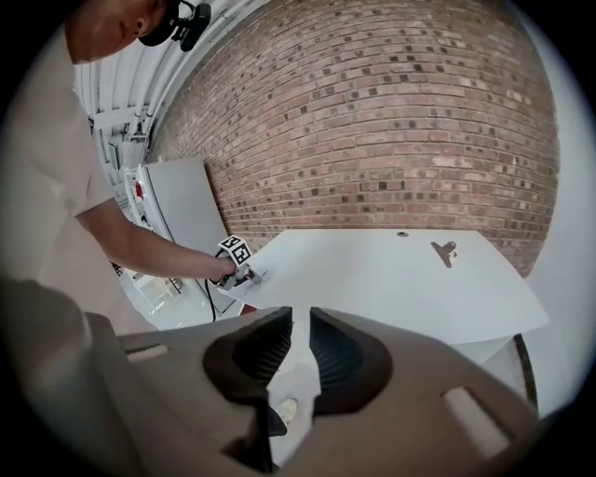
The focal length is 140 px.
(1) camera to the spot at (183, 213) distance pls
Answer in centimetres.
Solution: 96.9 centimetres
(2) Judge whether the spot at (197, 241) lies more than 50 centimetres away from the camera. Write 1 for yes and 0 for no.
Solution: 1
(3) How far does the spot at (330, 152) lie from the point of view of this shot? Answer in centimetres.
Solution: 67.2 centimetres
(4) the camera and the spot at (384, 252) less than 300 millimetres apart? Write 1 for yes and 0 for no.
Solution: 0
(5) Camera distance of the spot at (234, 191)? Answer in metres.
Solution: 1.130 metres
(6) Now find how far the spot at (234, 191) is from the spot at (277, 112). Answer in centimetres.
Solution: 72.0 centimetres
